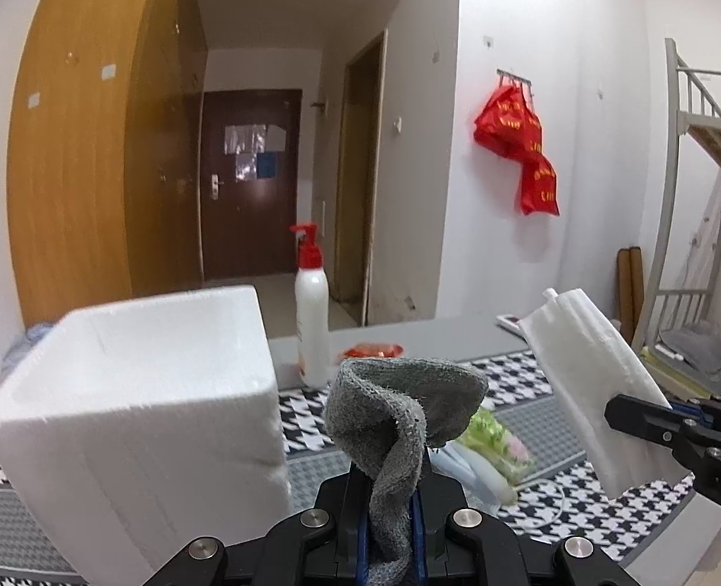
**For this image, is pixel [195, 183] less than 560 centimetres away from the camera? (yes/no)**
yes

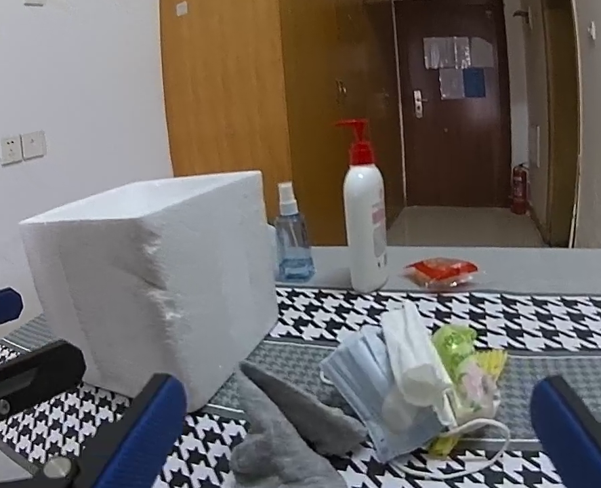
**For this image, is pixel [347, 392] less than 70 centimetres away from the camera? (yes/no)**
yes

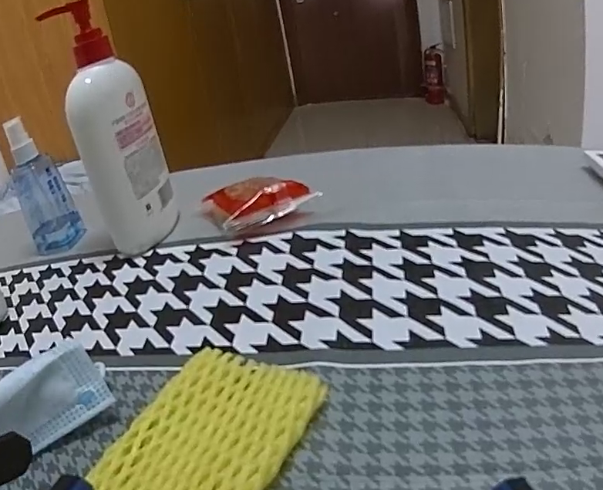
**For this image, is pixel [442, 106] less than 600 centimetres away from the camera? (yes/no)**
yes

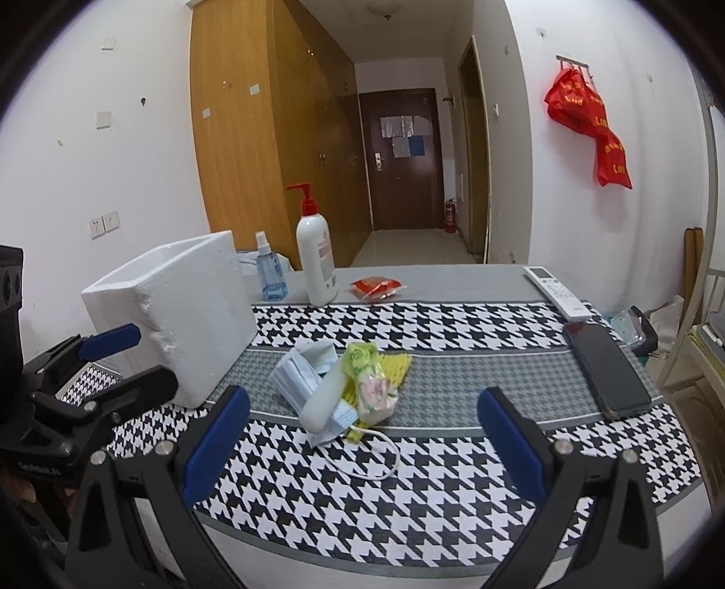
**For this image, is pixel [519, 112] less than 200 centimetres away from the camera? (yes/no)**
yes

